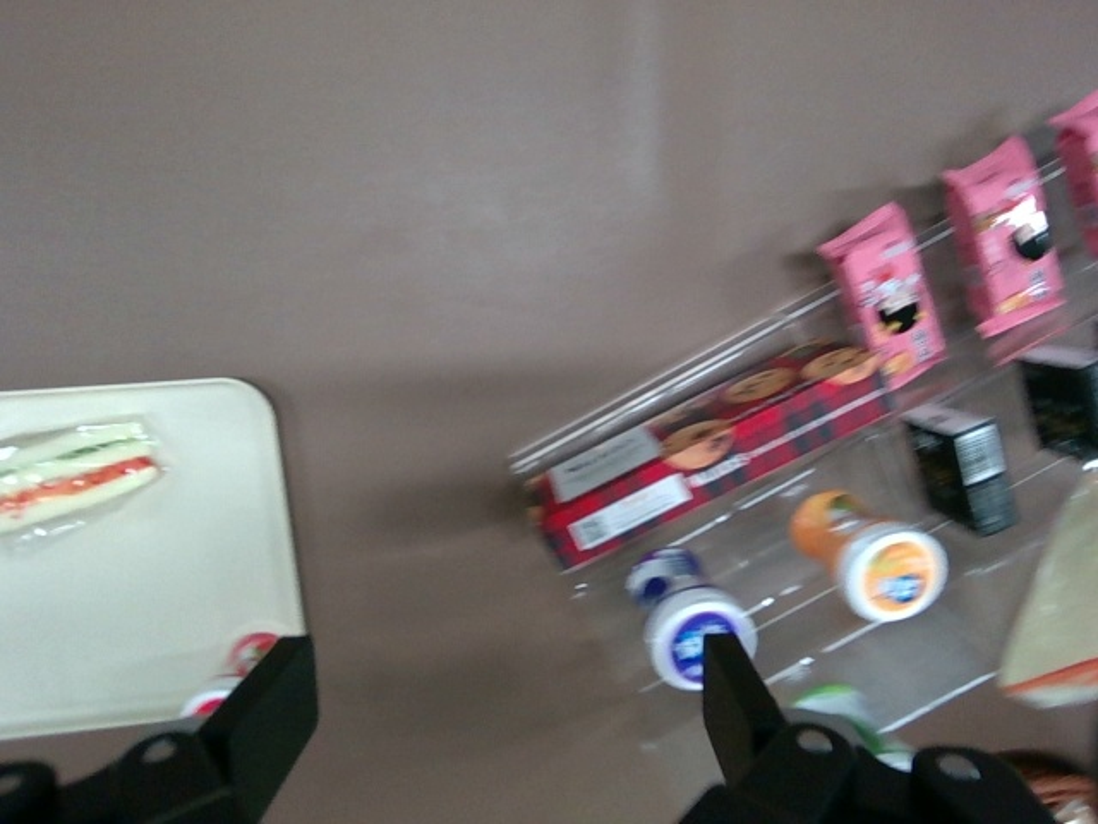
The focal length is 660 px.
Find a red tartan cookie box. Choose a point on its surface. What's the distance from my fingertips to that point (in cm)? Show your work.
Where the fingertips would meet: at (515, 640), depth ~ 15.5 cm
Red tartan cookie box: at (814, 393), depth ~ 40.5 cm
Ahead = object depth - fingertip depth = 40.5 - 15.5 = 25.0 cm
Right of the fingertips ~ 16.8 cm
Down from the fingertips ~ -6.5 cm
Straight-line distance = sqrt(ahead**2 + right**2 + down**2) = sqrt(25.0**2 + 16.8**2 + (-6.5)**2) = 30.8 cm
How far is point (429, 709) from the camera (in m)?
0.54
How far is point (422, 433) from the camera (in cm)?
49.7
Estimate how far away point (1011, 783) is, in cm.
8.6
